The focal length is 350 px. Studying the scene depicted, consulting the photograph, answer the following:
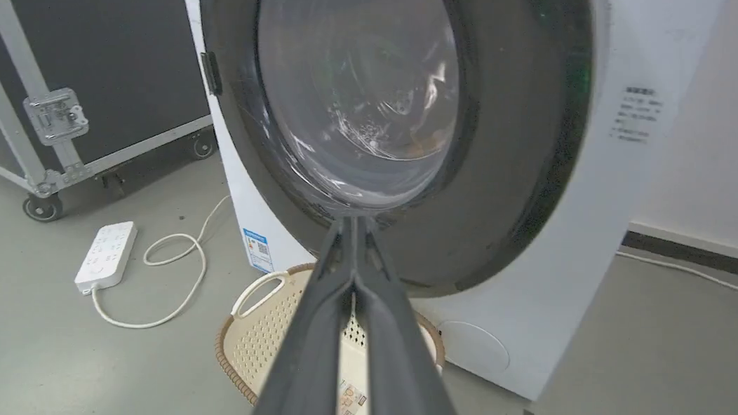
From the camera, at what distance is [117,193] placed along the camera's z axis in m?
1.102

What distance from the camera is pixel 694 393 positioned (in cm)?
57.0

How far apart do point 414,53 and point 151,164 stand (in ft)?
4.416

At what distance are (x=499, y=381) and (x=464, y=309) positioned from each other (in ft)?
0.497

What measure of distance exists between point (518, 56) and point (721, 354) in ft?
2.422

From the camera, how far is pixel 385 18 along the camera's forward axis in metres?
0.389

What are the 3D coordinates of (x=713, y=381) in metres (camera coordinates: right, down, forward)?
(0.588, 0.296, 0.585)

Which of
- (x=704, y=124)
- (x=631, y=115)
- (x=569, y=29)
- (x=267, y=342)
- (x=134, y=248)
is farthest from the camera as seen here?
(x=134, y=248)

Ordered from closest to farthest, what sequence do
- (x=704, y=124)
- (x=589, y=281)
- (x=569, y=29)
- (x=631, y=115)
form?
1. (x=569, y=29)
2. (x=631, y=115)
3. (x=589, y=281)
4. (x=704, y=124)

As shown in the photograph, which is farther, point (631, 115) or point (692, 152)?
point (692, 152)

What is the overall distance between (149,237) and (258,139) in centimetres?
65.1

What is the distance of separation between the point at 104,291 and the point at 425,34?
0.881 metres

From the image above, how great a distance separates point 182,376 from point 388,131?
559 millimetres

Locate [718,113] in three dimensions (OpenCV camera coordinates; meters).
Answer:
(0.679, -0.182, 0.677)

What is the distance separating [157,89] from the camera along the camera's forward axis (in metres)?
1.082

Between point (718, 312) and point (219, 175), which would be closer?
point (718, 312)

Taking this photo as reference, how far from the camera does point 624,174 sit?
0.324m

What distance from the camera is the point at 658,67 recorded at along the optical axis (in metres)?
0.276

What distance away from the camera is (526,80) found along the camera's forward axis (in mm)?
283

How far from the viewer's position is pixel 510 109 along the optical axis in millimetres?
300

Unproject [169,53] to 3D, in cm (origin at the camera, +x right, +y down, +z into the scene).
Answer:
(-66.4, -51.4, 109.0)

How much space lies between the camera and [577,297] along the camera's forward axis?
0.411 metres

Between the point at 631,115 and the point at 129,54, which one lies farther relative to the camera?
the point at 129,54
